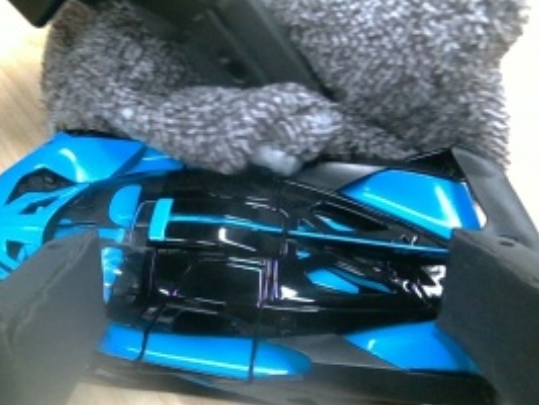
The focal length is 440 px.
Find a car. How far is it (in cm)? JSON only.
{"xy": [272, 272], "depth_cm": 9.2}
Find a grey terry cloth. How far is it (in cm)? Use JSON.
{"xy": [404, 45], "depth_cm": 10.5}
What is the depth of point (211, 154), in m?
0.110
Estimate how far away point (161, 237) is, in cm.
9.2
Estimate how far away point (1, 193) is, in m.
0.122
